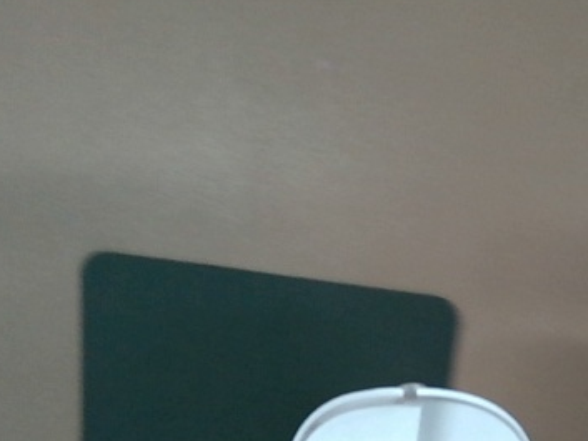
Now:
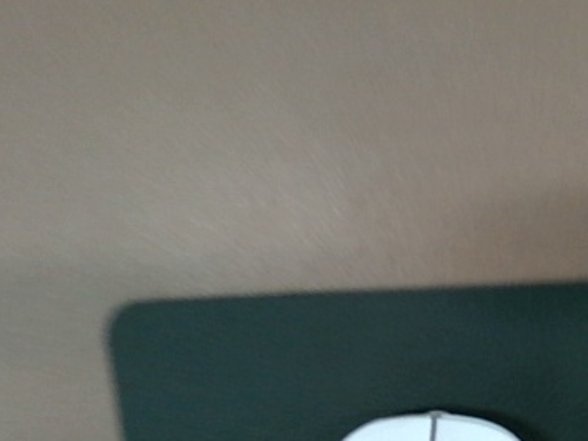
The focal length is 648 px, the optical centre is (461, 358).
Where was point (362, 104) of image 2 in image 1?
[270, 166]
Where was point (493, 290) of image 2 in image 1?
[332, 291]
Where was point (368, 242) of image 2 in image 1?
[262, 249]
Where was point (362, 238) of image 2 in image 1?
[258, 246]
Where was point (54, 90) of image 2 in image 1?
[76, 115]
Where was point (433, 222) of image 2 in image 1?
[303, 244]
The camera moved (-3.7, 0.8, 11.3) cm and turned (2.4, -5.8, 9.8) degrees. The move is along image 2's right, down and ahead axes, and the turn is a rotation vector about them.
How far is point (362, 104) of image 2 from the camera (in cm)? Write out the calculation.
Match in image 1: (270, 166)
Lens distortion: small
Corrected for the turn = (270, 166) rotated by (-2.4, 5.8, -9.8) degrees = (315, 228)
Shift in y = 228 - 104 = 124 px
Pixels from centre = 228 - 358 = -130 px
Depth = (focal length · move down - pixels from centre · move ahead) / shift = (648 · 0.8 - (-130) · 11.3) / 124 = (518.4 - (-1469)) / 124 = 1987.4 / 124 = 16.0 cm
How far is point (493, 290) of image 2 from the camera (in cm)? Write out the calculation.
Match in image 1: (332, 291)
Lens distortion: small
Corrected for the turn = (332, 291) rotated by (-2.4, 5.8, -9.8) degrees = (392, 336)
Shift in x = 392 - 493 = -101 px
Pixels from centre = 392 - 461 = -69 px
Depth = (focal length · move right - pixels from centre · move ahead) / shift = (648 · (-3.7) - (-69) · 11.3) / (-101) = (-2397.6 - (-779.7)) / (-101) = -1617.9 / (-101) = 16.0 cm
